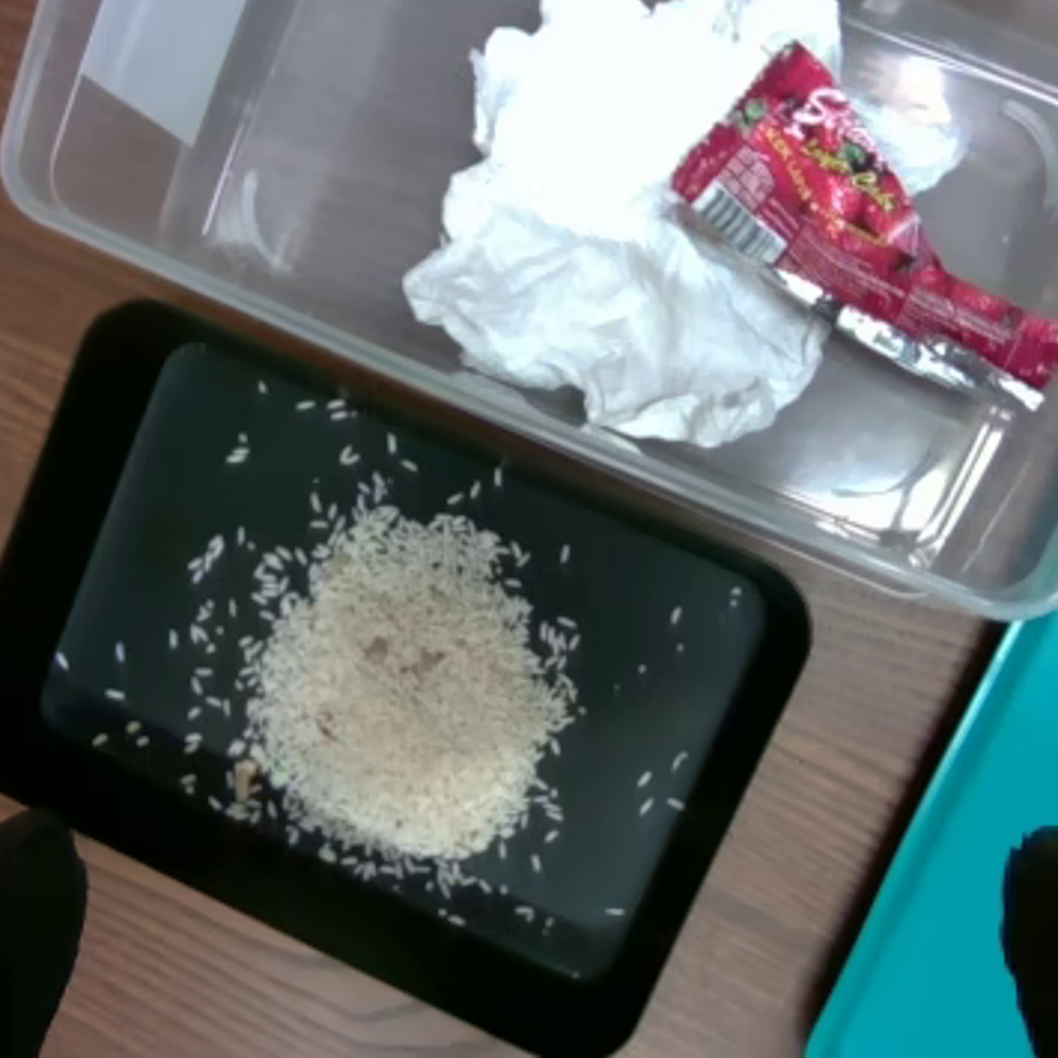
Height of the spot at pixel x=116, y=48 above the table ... 0.08 m
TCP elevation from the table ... 0.27 m
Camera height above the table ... 0.36 m
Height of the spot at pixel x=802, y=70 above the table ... 0.04 m
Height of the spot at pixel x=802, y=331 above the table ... 0.02 m
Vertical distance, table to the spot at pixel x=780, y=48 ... 0.04 m
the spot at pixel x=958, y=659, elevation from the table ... 0.00 m
